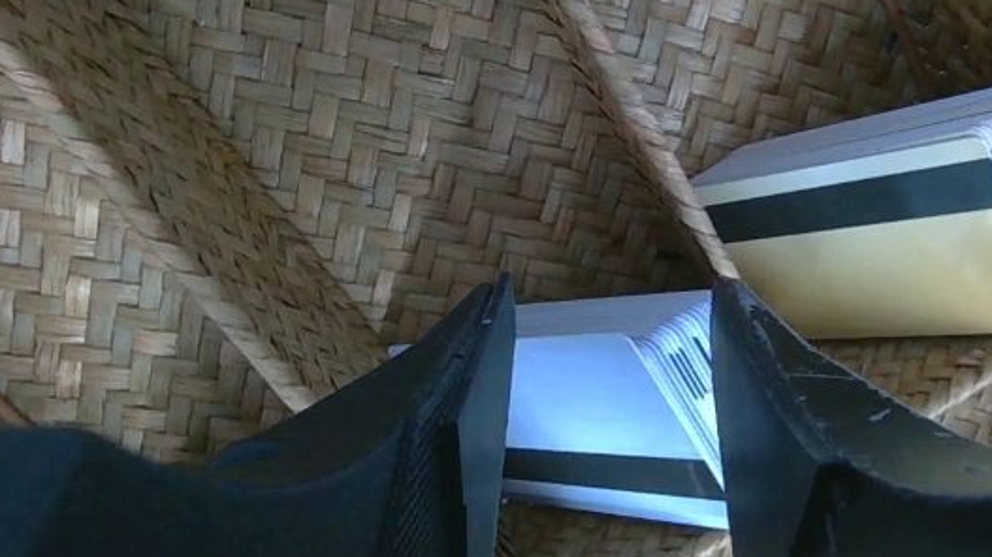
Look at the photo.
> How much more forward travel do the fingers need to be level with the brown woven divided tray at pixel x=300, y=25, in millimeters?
76
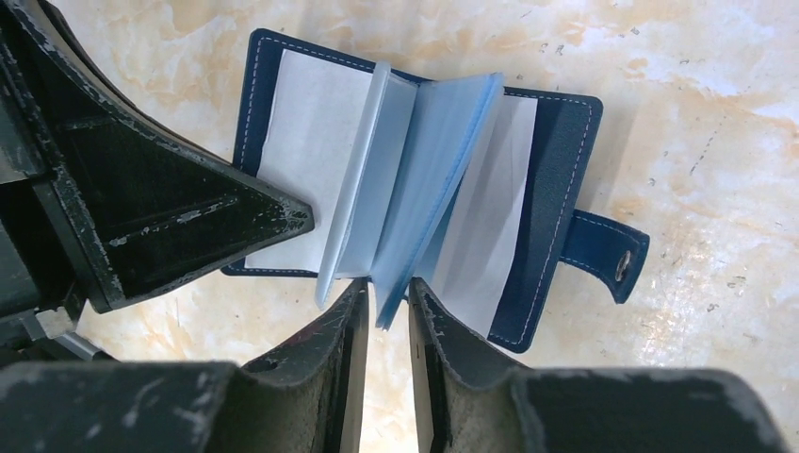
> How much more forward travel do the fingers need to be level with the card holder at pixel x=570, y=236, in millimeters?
21
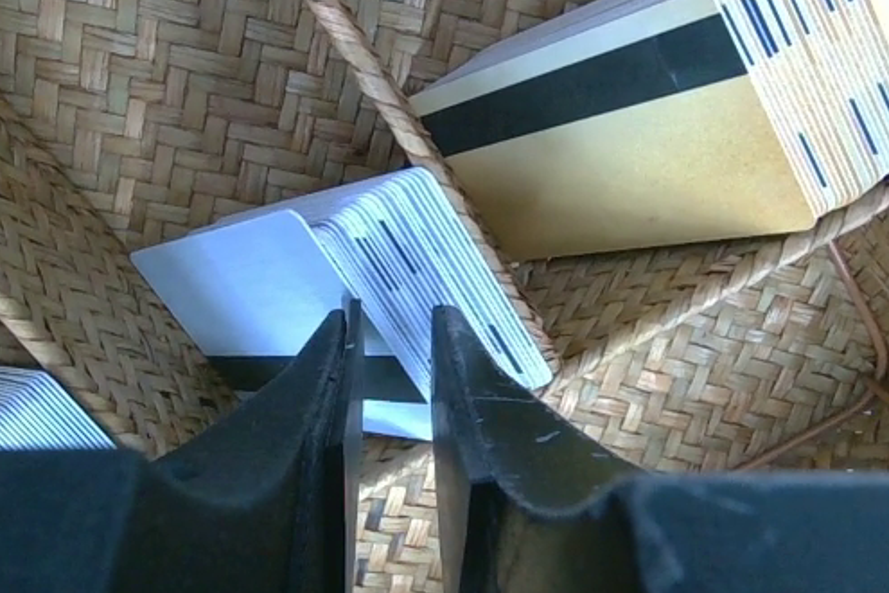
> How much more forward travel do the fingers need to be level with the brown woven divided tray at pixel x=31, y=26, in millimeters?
82
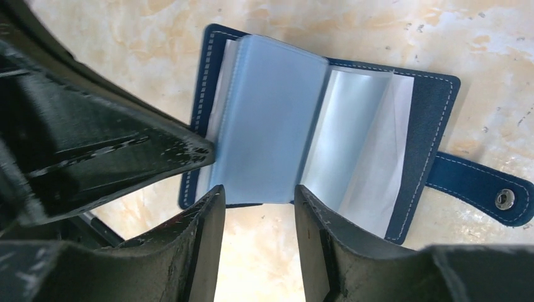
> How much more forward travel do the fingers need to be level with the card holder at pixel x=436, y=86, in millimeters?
44
